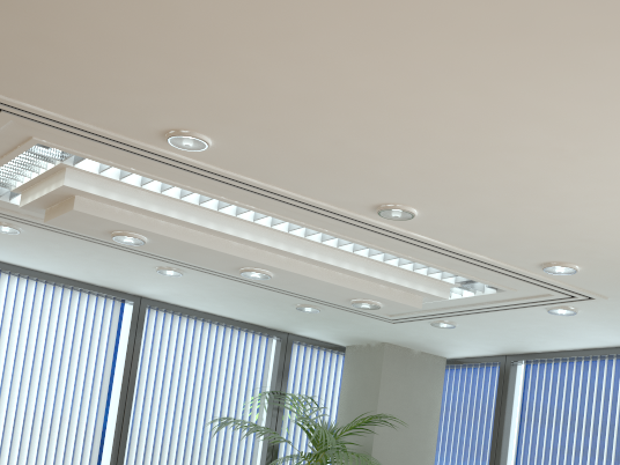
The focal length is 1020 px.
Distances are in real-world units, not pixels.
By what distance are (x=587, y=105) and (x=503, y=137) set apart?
0.47 m

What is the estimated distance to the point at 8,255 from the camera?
26.4 feet

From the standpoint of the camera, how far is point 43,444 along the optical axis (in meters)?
8.38

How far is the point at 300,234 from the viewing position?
21.4 feet

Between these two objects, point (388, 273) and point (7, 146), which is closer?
point (7, 146)

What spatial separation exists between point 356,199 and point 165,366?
4.13 meters

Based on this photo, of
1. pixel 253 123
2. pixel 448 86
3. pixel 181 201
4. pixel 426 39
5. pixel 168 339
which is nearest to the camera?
pixel 426 39

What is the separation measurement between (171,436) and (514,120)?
5.65m

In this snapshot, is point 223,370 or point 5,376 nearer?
point 5,376

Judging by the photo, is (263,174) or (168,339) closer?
(263,174)

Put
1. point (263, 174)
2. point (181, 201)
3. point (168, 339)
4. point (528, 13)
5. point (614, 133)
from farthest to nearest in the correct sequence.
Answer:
point (168, 339) → point (181, 201) → point (263, 174) → point (614, 133) → point (528, 13)

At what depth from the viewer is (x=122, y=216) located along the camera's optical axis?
6.01 metres

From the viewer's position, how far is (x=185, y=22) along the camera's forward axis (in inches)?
154

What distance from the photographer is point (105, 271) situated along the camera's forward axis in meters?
8.20

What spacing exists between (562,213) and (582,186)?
43cm

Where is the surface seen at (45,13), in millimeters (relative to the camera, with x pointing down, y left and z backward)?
(-818, 998, -3947)

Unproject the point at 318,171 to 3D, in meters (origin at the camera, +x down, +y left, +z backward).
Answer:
(-0.30, -0.04, -5.32)

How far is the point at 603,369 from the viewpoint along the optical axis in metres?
8.92

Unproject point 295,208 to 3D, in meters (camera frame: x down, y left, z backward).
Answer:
(-0.13, 0.09, -5.92)

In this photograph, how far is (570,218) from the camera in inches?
220

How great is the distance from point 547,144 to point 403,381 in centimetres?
548

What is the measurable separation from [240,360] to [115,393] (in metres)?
1.36

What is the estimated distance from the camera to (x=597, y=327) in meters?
8.06
